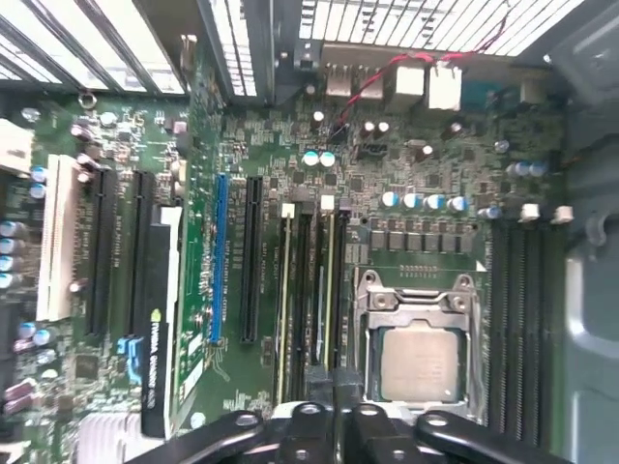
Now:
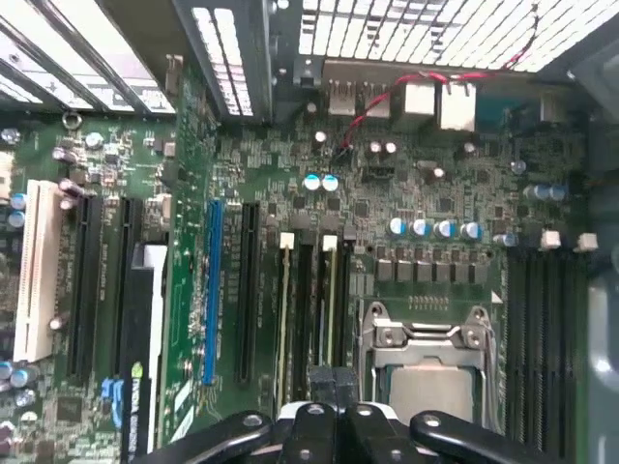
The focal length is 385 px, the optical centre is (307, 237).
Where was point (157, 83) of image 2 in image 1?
[169, 64]
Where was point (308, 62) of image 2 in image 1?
[307, 46]
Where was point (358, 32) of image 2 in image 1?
[353, 17]
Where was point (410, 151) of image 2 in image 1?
[402, 130]
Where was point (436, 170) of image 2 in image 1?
[425, 148]
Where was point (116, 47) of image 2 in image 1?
[136, 29]
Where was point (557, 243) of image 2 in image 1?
[536, 214]
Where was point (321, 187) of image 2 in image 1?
[319, 163]
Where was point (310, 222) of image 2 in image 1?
[309, 196]
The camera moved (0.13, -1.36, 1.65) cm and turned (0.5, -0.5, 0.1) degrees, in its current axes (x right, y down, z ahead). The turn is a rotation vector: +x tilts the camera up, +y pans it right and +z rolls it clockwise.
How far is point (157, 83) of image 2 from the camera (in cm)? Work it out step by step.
Same point in image 1: (169, 64)
Lens distortion: small
Without the rotation = (169, 64) rotated by (-0.5, 0.5, -0.1) degrees = (173, 69)
Parallax in x = 173 − 157 = 16 px
Pixels from centre = 173 − 307 = -134 px
Depth = (focal length × move right − pixels from centre × move ahead) / parallax = (385 × 0.13 − (-134) × 1.65) / 16 = (50.05 − (-221.1)) / 16 = 271.15 / 16 = 16.9 cm
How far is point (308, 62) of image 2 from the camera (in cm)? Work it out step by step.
Same point in image 1: (307, 46)
Lens distortion: small
Without the rotation = (307, 46) rotated by (-0.5, 0.5, -0.1) degrees = (310, 50)
Parallax in y = 50 − 62 = -12 px
Pixels from centre = 50 − 237 = -187 px
Depth = (focal length × move down − pixels from centre × move ahead) / parallax = (385 × (-1.36) − (-187) × 1.65) / (-12) = (-523.6 − (-308.55)) / (-12) = -215.05 / (-12) = 17.9 cm
